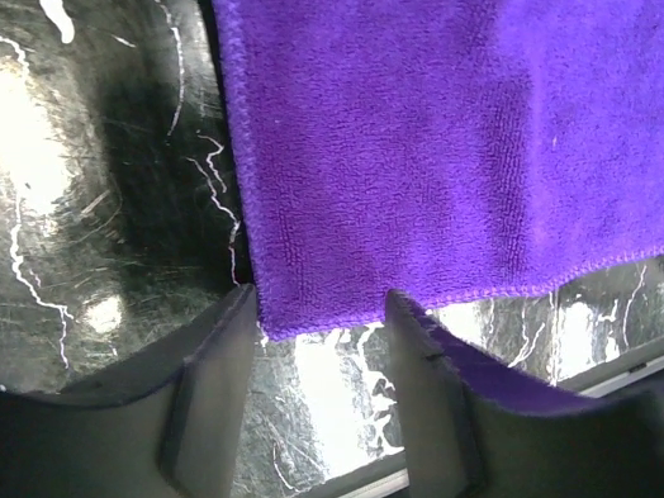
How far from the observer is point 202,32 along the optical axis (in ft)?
0.390

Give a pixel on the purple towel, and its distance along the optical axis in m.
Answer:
[453, 109], 0.146 m

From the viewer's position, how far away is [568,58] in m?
0.153

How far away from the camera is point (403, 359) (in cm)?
11.9

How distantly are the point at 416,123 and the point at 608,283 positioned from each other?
12.2cm

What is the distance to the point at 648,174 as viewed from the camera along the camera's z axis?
0.183 meters

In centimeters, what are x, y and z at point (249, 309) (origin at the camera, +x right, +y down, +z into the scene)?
(-2.3, 1.7, 13.9)

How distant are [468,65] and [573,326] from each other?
0.127m

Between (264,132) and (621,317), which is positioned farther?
(621,317)

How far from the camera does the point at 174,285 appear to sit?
0.470 ft

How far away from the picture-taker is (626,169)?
0.180m

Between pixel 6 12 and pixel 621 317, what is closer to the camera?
pixel 6 12

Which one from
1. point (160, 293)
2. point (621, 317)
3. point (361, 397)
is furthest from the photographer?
point (621, 317)

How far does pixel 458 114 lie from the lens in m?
0.147

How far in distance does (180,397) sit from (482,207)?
0.387 ft

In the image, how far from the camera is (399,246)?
6.24 inches

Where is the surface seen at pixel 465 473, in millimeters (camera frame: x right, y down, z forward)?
(18, 30, 66)

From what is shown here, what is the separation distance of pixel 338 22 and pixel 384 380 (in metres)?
0.125
